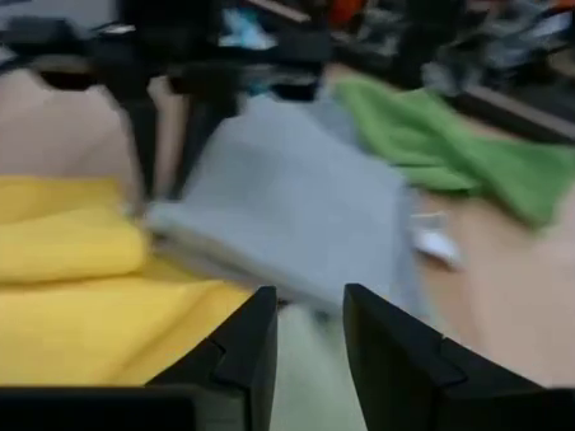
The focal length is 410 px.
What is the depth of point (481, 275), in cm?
34.1
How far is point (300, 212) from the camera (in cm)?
26.7
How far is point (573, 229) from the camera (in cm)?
45.5
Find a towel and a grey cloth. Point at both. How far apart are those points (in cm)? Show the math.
Towel: pixel (454, 160), depth ≈ 42.9 cm
Grey cloth: pixel (290, 211), depth ≈ 26.5 cm
Gap across the image ≈ 19.1 cm
Depth gap = 42.9 − 26.5 = 16.4 cm
Total distance = √(gap across the image² + depth gap²) = √(19.1² + 16.4²) = 25.2 cm
